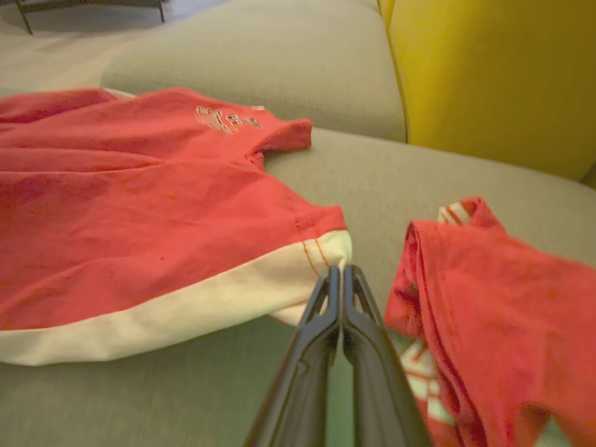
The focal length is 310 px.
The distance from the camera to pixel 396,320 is 17.0 centimeters.
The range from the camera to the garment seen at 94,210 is 19.8 centimeters.
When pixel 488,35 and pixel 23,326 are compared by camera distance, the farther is pixel 488,35.
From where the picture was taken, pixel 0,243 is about 18.1 centimeters away.
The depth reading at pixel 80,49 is 164.5 centimeters.
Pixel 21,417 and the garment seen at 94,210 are 11.1 centimeters apart.
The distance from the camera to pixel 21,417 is 14.2 centimeters.
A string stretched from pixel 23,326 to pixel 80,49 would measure 196.7 centimeters.
